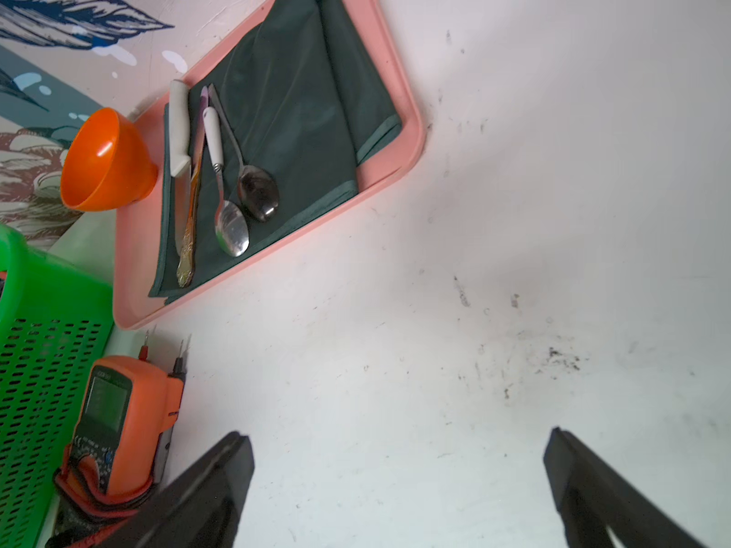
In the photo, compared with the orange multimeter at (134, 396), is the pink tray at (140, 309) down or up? up
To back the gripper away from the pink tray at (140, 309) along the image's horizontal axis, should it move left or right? right
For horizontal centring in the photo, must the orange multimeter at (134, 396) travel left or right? right
